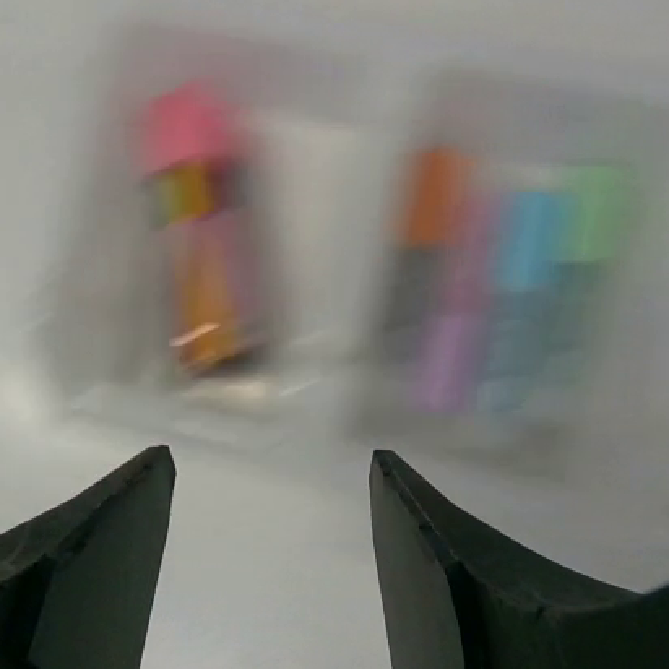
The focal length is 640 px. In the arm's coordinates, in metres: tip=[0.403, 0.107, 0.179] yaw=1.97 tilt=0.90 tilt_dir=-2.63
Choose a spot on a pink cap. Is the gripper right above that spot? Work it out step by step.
Pink cap: pixel (190, 125)
Spot straight below the gripper: (331, 430)
Gap right in the picture ~ -0.057 m
Gap up in the picture ~ 0.133 m
Picture right, in the arm's axes = (cos(yaw), sin(yaw)) = (cos(1.97), sin(1.97)) = (-0.389, 0.921)
Picture up, in the arm's axes = (-sin(yaw), cos(yaw)) = (-0.921, -0.389)
Move = gap right * picture right + gap up * picture up = -0.057 * (-0.389, 0.921) + 0.133 * (-0.921, -0.389) = (-0.100, -0.104) m
Target = tip + move = (0.403, 0.107) + (-0.100, -0.104) = (0.303, 0.003) m
Distance to move = sqrt((-0.100)**2 + (-0.104)**2) = 0.144 m
Lined up (within 0.02 m)? 0.144 >= 0.02, so no
